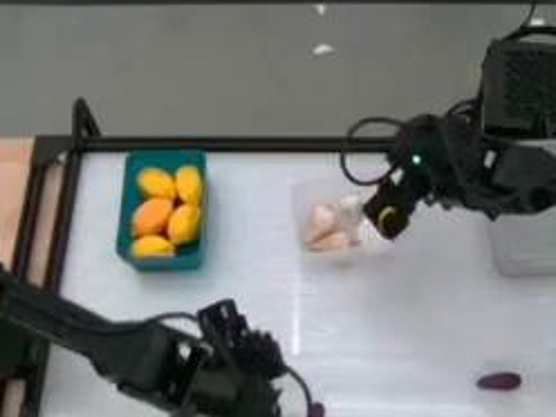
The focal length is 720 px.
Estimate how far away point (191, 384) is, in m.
0.752
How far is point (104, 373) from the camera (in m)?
0.721
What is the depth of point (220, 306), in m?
0.883
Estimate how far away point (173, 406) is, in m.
0.736
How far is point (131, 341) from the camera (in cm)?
72.3
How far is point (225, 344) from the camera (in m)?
0.887
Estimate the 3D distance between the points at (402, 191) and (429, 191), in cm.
5.7
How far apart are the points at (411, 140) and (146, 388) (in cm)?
40.0
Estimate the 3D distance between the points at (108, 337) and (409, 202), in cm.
43.5
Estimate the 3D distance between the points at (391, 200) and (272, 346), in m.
0.249
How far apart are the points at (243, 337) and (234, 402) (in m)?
0.111
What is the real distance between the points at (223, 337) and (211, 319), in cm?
2.6
